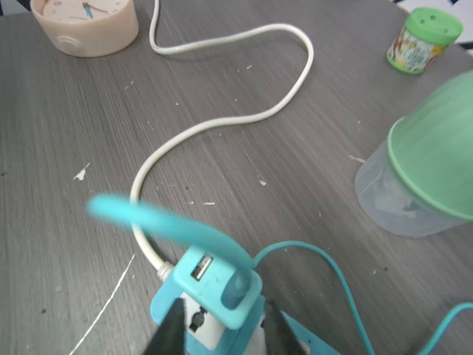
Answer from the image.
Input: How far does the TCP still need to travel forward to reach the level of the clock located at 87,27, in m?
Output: Along the tool axis, the clock located at 87,27 sits beyond the tool tip by 0.25 metres.
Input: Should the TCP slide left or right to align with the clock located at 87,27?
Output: The side of the gripper that the clock located at 87,27 is on is the left.
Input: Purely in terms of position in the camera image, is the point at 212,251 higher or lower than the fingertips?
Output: The point at 212,251 is higher in the camera image.
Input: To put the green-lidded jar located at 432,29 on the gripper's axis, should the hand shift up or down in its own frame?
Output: For pointing at the green-lidded jar located at 432,29, the required vertical shift in the gripper's own frame is up.
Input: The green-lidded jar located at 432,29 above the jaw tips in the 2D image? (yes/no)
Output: Yes.
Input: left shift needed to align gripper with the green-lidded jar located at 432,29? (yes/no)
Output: No.
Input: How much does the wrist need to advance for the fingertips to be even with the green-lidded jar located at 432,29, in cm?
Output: The gripper's remaining advance to be level with the green-lidded jar located at 432,29 is 27 centimetres.
